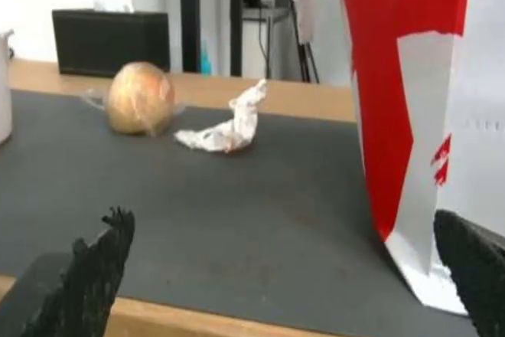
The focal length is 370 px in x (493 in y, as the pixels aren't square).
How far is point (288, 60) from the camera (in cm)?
281.0
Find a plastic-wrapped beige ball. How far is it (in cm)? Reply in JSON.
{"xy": [140, 99], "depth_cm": 46.4}
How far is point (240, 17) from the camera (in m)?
1.484
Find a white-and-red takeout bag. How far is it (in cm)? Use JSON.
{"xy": [489, 50], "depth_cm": 19.4}
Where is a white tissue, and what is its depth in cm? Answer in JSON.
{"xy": [234, 134], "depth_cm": 44.4}
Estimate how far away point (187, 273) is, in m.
0.262
